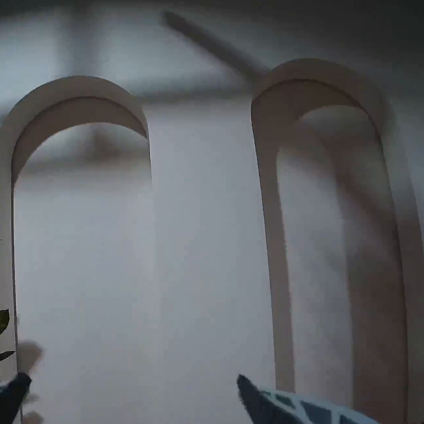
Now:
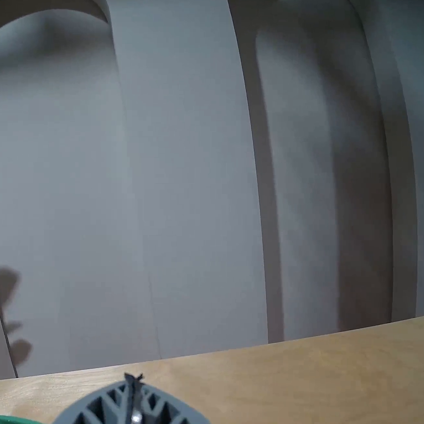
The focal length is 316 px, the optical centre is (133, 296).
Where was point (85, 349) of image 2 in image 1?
out of view
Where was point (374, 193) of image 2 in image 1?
[389, 299]
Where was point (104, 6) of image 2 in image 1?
[144, 122]
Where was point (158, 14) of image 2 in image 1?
[189, 135]
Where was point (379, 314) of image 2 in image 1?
[395, 420]
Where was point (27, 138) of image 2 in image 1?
[68, 231]
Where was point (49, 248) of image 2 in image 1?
[74, 328]
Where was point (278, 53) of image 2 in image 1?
[297, 168]
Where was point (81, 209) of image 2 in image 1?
[107, 296]
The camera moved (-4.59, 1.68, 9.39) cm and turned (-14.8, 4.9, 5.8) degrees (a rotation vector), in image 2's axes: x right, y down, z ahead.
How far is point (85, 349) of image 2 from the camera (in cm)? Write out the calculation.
Same point in image 1: out of view, so can't triangulate
Depth ≈ 164.5 cm
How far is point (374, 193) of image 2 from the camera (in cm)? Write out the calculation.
Same point in image 1: (389, 299)
Lens distortion: too large to triangulate
Depth ≈ 143.1 cm
